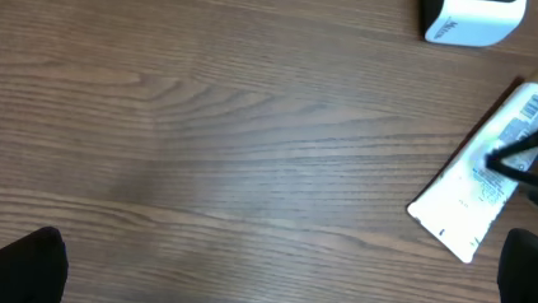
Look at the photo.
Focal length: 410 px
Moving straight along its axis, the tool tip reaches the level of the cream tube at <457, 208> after 25.4 centimeters.
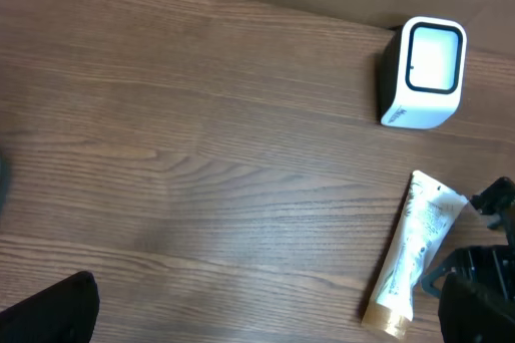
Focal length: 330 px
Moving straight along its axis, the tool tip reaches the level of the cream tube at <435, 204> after 29.9 centimeters.
